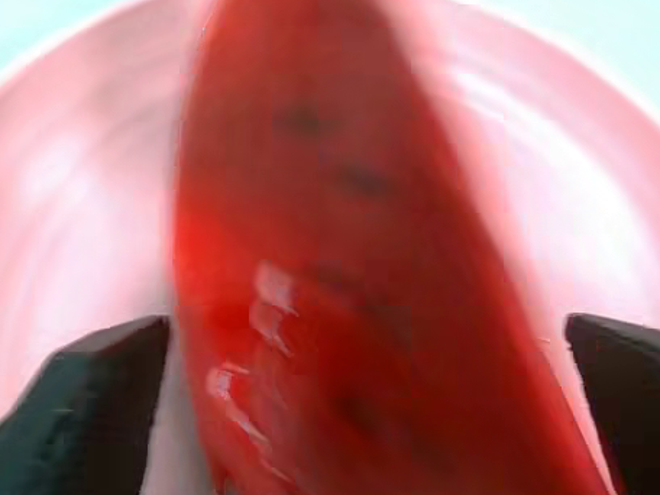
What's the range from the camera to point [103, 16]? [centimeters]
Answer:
Looks like 14 centimeters.
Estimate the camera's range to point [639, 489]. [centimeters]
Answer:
About 8 centimeters from the camera.
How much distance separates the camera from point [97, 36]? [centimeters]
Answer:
Maybe 14 centimeters.
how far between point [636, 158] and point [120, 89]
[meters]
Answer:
Estimated: 0.14 meters.
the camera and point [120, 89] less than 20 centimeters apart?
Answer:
Yep.
